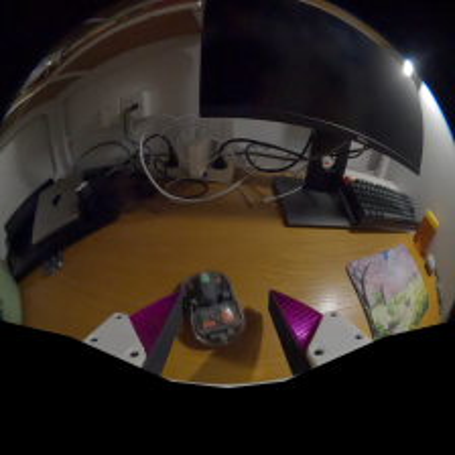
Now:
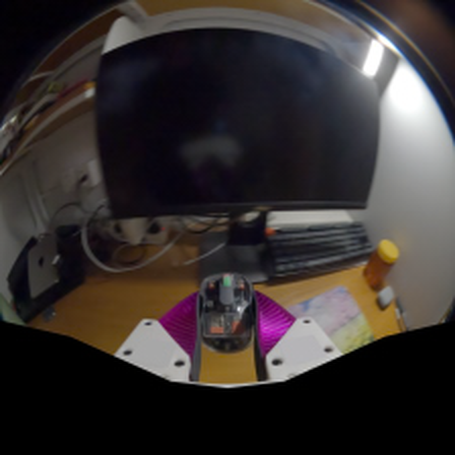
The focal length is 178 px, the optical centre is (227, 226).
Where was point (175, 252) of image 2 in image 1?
[246, 190]
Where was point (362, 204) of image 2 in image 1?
[417, 168]
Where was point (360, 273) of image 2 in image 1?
[411, 239]
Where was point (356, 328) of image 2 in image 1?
[418, 284]
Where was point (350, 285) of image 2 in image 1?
[408, 247]
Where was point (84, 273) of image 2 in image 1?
[119, 208]
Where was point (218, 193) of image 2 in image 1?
[332, 113]
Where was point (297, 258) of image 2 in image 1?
[375, 207]
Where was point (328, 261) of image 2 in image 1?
[395, 216]
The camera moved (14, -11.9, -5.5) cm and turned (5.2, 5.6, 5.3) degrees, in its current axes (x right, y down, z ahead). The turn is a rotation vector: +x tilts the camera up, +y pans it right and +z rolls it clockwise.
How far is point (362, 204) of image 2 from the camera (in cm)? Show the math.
Match in image 1: (417, 168)
Lens distortion: too large to triangulate
Depth by eye ≈ 32.3 cm
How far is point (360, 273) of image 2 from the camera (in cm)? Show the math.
Match in image 1: (411, 239)
Lens distortion: too large to triangulate
Depth by eye ≈ 39.7 cm
